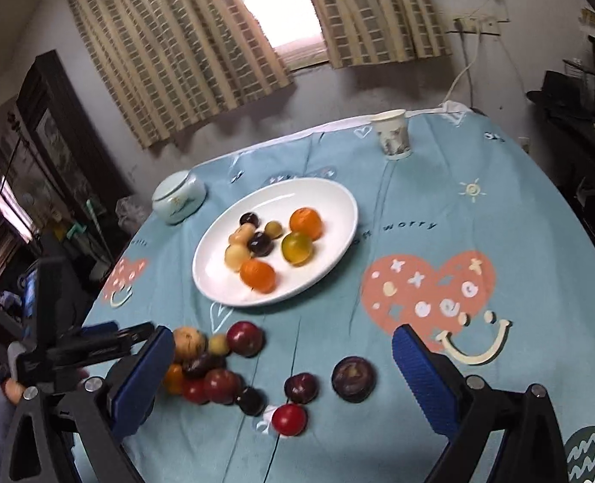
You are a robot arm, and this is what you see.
[request] what depth is the spot at pixel (323, 118) at
[reply] 1080 mm.
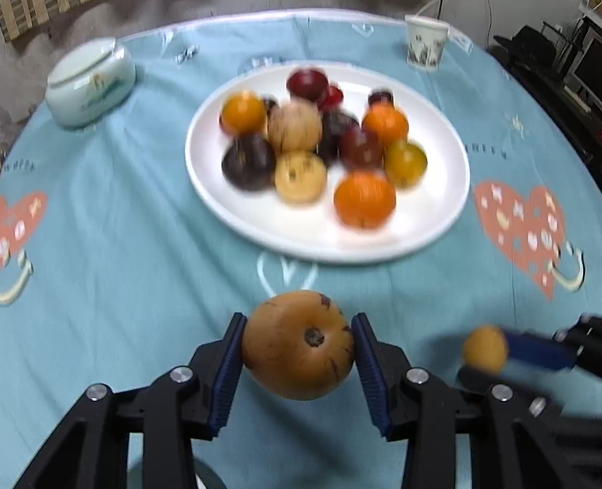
[request] what depth is the spot at pixel (380, 68) at
[reply] 357 mm.
